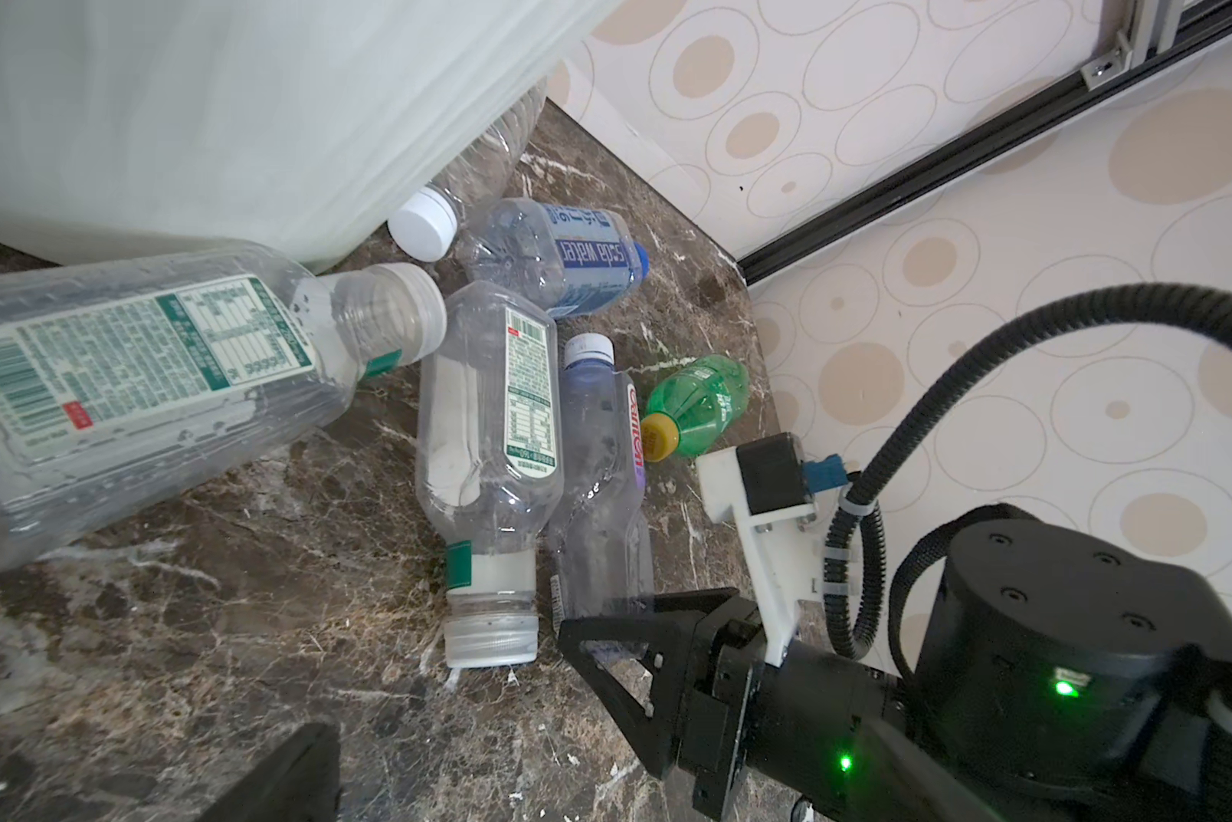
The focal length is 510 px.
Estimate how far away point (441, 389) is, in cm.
23.1
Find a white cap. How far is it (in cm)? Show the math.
Location: (424, 223)
Opposite edges: (403, 250), (451, 201)
Size in pixels = sqrt((451 - 403)^2 + (250 - 201)^2) = 69 px
Real size: about 3.6 cm
Distance = focal length * real size / size in pixels = 510 * 3.6 / 69 = 26.6 cm
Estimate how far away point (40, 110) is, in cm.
11.8
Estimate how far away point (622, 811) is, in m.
0.298
